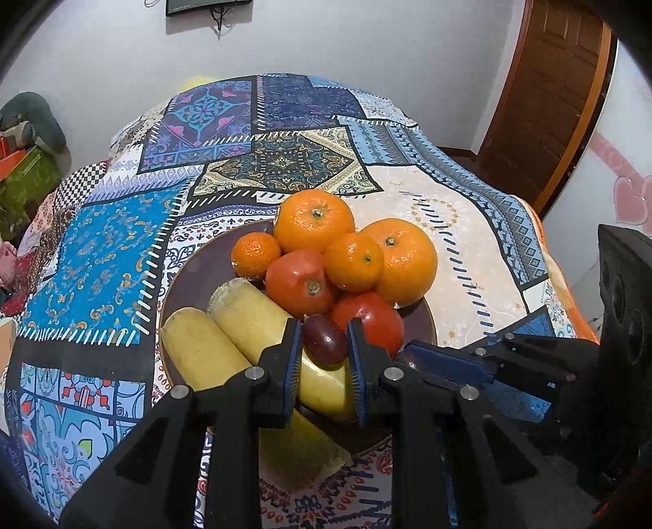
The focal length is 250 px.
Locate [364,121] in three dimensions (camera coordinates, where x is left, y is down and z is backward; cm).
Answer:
(-7.1, -27.1, -41.9)

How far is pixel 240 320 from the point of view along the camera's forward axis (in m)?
0.130

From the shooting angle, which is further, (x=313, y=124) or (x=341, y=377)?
(x=313, y=124)

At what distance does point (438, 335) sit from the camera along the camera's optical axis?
0.178 meters

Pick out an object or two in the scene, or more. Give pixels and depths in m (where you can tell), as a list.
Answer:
- wooden door (546, 93)
- patterned patchwork cloth (122, 244): 0.194 m
- dark red grape (324, 339): 0.115 m
- dark brown plate (195, 268): 0.168 m

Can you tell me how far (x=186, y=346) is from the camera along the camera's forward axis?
10.4cm

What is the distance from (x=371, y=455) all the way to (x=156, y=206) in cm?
32.1

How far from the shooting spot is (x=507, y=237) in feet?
0.761

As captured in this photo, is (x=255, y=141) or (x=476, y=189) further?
(x=255, y=141)

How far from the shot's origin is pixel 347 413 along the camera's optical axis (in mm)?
108

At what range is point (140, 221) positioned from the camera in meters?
0.224

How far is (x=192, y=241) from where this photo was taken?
0.647 feet

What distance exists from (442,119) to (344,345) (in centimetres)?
199.2

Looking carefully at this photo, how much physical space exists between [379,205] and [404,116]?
0.367 m

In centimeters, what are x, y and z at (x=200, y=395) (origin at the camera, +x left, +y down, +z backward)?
(4.0, 4.2, -6.4)

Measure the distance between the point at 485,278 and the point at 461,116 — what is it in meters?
1.981

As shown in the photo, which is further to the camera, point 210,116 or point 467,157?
point 467,157

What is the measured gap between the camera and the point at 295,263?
0.490 feet
